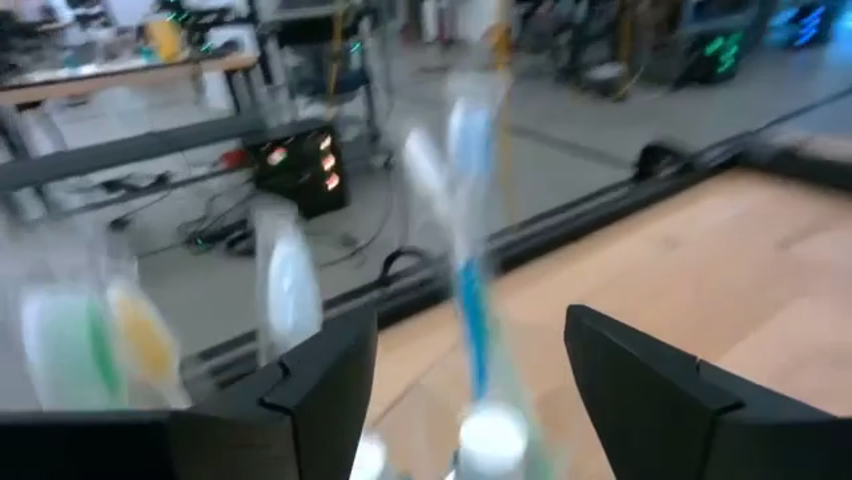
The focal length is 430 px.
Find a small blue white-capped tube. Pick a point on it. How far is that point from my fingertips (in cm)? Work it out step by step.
Where the fingertips would meet: at (469, 319), depth ~ 11.0 cm
Small blue white-capped tube: at (493, 434), depth ~ 13.8 cm
Forward = object depth - fingertip depth = 13.8 - 11.0 = 2.8 cm
Right of the fingertips ~ 1.0 cm
Down from the fingertips ~ 4.2 cm
Total distance = sqrt(forward**2 + right**2 + down**2) = sqrt(2.8**2 + 1.0**2 + 4.2**2) = 5.1 cm
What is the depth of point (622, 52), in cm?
403.1
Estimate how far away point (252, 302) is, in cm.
180.2
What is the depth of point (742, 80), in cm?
407.1
